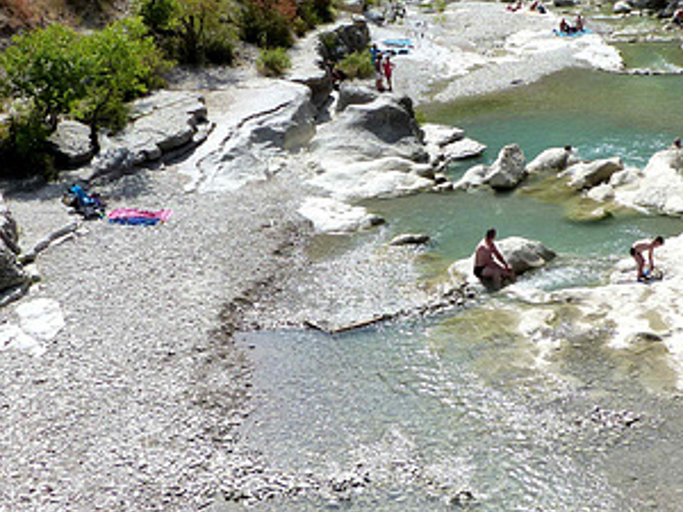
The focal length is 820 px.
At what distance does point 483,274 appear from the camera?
1728 cm

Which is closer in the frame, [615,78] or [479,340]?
[479,340]

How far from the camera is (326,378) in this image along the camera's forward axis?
47.0 ft

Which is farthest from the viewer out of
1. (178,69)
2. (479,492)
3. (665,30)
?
(665,30)

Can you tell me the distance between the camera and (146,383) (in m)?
13.8

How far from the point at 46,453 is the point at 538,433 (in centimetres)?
710

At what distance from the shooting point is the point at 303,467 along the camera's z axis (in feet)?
39.7

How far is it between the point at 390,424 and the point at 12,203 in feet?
41.8

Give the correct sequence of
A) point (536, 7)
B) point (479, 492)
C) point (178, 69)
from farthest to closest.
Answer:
point (536, 7), point (178, 69), point (479, 492)

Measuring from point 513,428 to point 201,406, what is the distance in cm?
486

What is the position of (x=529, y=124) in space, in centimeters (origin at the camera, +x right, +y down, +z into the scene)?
(691, -486, 2931)

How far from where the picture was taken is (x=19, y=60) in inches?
857

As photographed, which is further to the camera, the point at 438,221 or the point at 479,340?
the point at 438,221

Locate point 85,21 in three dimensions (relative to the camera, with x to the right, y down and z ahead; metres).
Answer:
(-9.93, -9.16, 31.60)

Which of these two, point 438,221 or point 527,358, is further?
point 438,221

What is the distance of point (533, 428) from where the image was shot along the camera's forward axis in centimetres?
1265

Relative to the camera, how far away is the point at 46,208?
68.2 ft

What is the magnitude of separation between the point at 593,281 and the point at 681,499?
6.76m

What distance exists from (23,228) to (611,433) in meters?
13.9

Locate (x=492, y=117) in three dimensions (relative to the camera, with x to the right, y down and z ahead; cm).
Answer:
(585, -537, 3084)

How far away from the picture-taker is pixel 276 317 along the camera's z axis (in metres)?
16.4

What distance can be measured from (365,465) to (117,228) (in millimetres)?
10598

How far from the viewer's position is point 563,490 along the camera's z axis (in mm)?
11413
